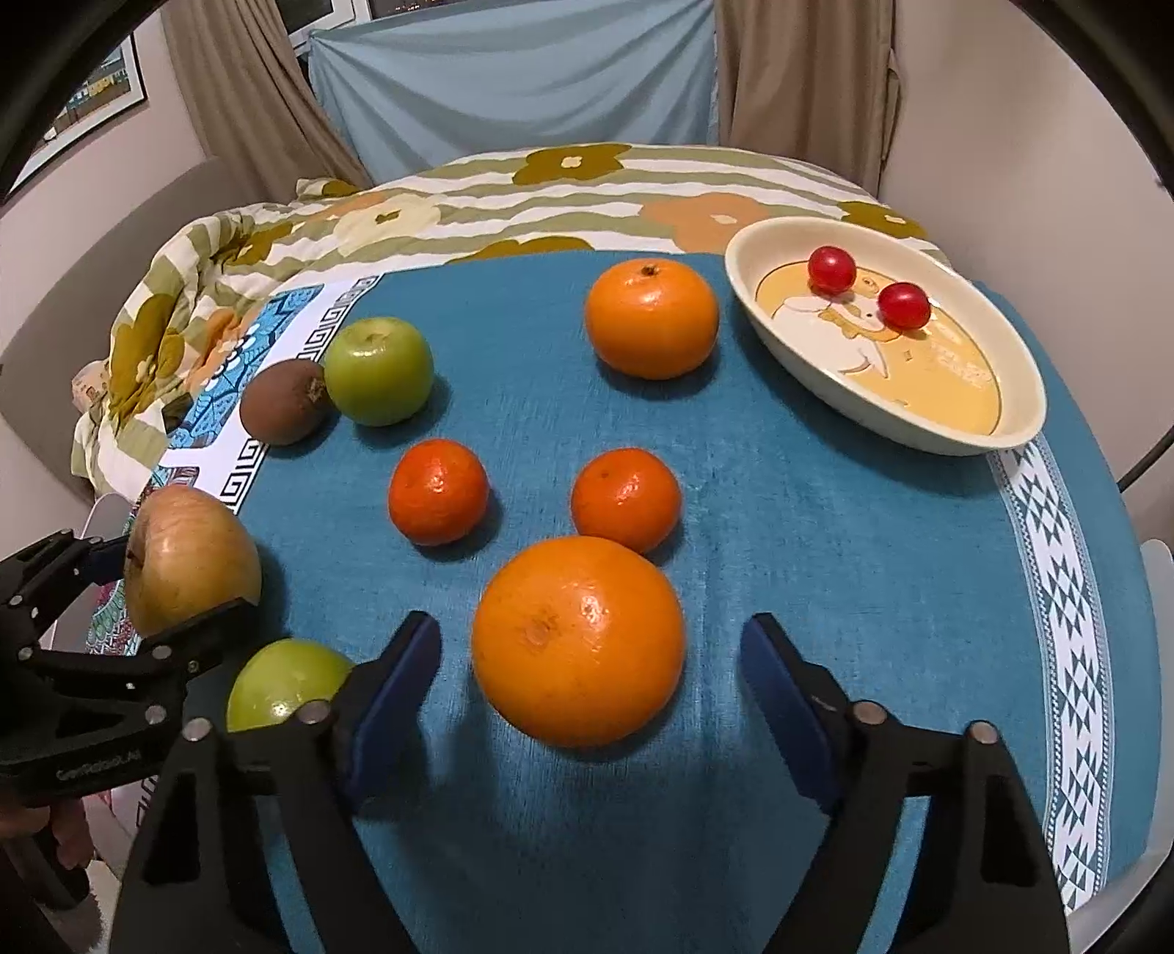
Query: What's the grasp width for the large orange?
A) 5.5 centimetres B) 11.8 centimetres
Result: A) 5.5 centimetres
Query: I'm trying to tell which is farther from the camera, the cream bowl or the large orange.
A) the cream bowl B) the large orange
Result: A) the cream bowl
